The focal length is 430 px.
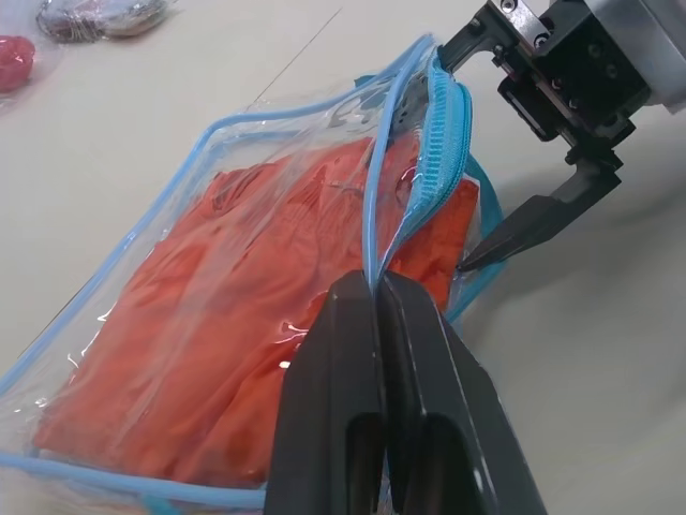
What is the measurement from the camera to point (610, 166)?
0.164 m

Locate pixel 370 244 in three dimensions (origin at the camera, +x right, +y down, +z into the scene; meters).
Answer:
(0.006, -0.003, 0.096)

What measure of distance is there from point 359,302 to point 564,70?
0.135 m

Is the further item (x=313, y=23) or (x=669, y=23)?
(x=313, y=23)

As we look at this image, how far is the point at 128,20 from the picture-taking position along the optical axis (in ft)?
1.662

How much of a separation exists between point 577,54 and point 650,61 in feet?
0.074

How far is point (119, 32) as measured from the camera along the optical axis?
0.519 m

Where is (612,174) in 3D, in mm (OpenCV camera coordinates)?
(106, -33, 164)

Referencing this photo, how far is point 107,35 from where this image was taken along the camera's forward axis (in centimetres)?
53.5

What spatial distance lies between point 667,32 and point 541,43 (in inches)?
1.47

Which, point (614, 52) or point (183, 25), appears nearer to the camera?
point (614, 52)

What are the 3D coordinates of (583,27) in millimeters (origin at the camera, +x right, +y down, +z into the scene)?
(83, -80, 143)

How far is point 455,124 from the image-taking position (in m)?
0.120

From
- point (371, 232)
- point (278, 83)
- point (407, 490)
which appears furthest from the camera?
point (278, 83)

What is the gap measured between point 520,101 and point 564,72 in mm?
26

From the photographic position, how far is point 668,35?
13.1cm

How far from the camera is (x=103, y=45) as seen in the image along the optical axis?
0.531m

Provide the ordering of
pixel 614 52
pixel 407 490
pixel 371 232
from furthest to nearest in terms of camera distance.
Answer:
pixel 614 52, pixel 371 232, pixel 407 490

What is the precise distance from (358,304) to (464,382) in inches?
0.85

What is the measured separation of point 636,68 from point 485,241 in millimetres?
80

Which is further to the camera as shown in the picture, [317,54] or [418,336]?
[317,54]

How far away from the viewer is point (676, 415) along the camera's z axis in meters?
0.159

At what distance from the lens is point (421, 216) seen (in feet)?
0.344
